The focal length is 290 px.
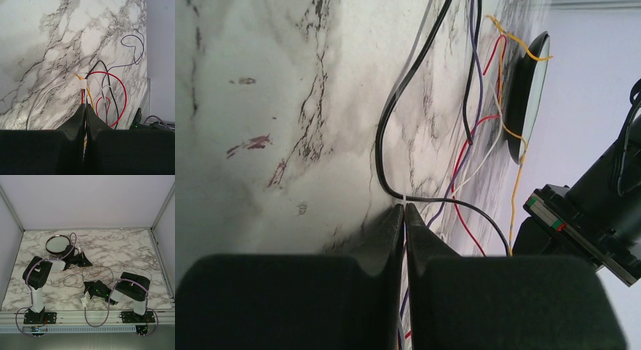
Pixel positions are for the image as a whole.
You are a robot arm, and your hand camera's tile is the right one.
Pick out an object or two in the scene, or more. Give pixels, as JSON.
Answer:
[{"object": "thin white zip-tie strip", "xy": [404, 199]}, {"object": "black wire", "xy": [381, 138]}]

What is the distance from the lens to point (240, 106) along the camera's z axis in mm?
65

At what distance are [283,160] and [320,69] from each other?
0.096ft

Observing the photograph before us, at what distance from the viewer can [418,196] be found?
173 millimetres

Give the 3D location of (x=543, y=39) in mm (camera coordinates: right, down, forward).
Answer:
(182, -186, 386)

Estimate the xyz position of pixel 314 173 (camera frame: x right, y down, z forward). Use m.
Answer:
(-0.030, -0.001, 0.092)

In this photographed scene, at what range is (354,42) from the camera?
94 millimetres

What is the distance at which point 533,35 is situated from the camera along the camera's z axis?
1.605ft

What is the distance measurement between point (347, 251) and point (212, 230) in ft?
0.192

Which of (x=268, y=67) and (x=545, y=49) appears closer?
(x=268, y=67)

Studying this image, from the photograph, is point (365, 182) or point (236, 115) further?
point (365, 182)

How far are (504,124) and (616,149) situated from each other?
21.3cm

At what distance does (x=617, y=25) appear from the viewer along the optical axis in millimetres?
607

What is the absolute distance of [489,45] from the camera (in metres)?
0.246

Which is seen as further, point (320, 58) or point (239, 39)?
point (320, 58)

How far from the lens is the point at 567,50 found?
64.2cm

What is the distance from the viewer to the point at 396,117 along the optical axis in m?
0.130

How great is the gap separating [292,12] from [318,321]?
0.074 m
